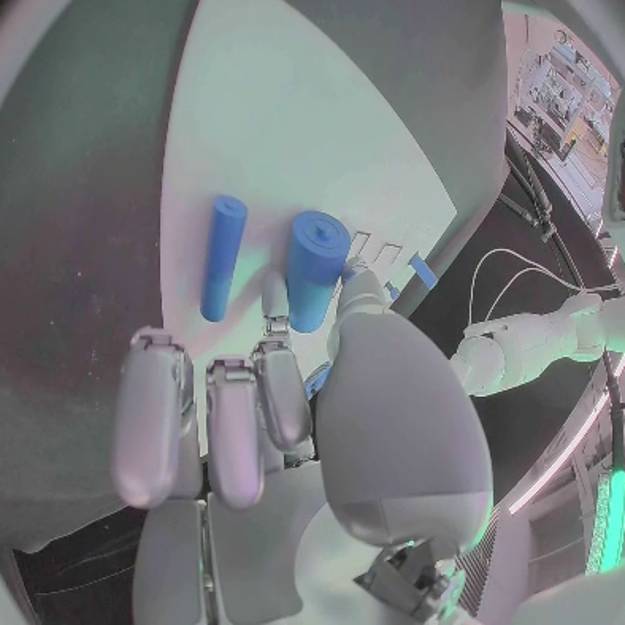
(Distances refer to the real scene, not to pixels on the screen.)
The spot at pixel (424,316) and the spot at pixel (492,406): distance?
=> 50.2 centimeters
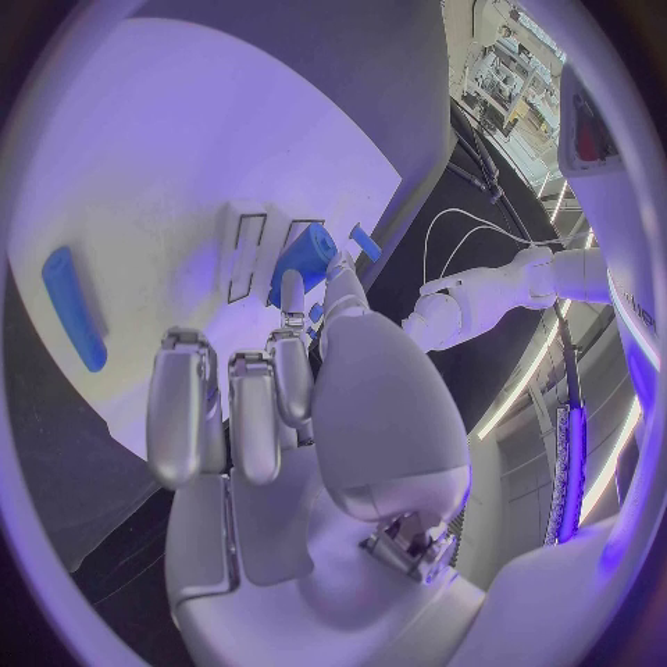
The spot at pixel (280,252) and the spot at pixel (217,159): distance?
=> 6.9 centimeters
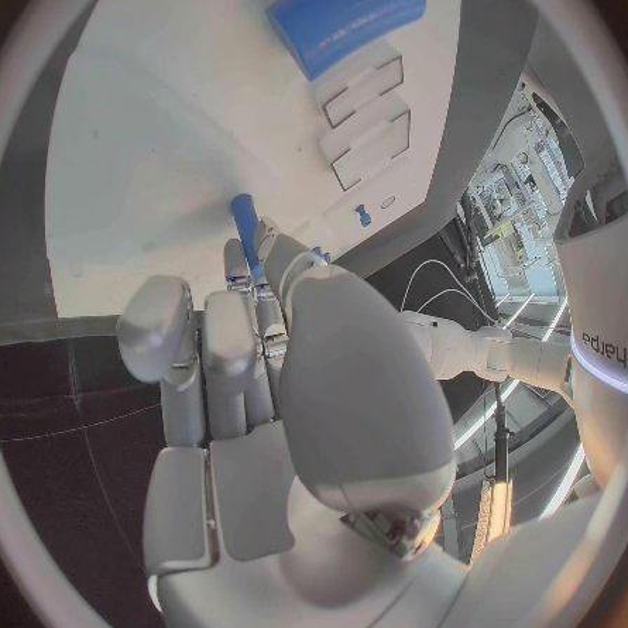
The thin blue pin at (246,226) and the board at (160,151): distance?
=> 6.6 centimeters
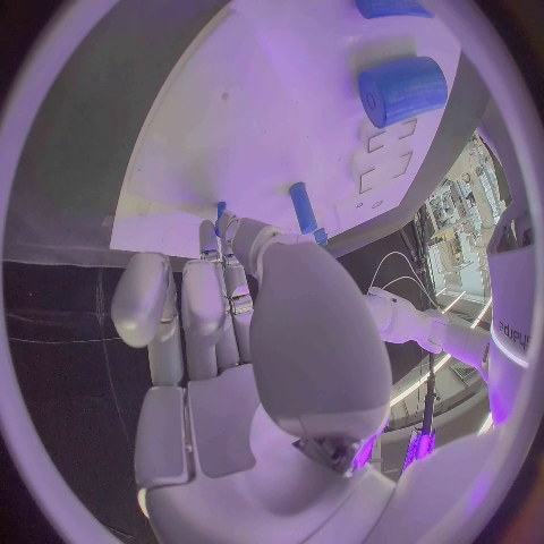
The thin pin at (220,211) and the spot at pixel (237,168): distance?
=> 3.4 centimeters
